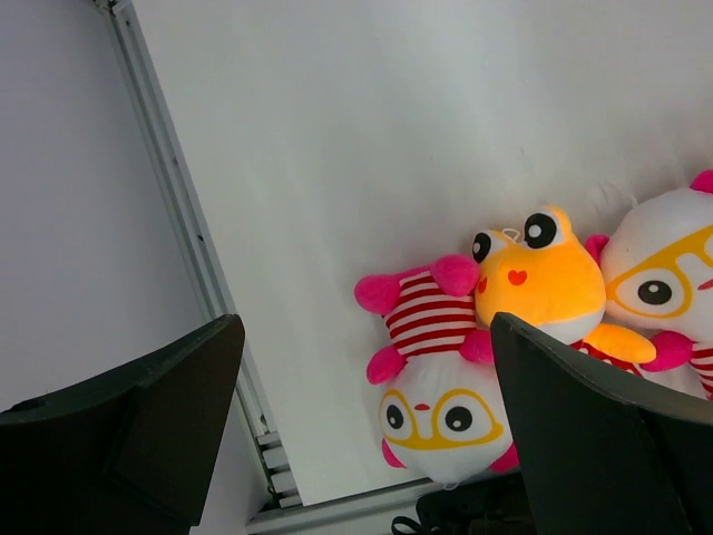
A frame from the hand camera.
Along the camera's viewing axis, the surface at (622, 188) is 38.7 cm out.
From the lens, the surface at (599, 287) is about 32.4 cm away.
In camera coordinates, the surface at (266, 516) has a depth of 51.0 cm.
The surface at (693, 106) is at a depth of 37.0 cm.
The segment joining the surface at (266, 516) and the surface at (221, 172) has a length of 40.9 cm.
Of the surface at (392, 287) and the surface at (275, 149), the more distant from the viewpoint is the surface at (275, 149).
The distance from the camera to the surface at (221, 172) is 50.8 cm.
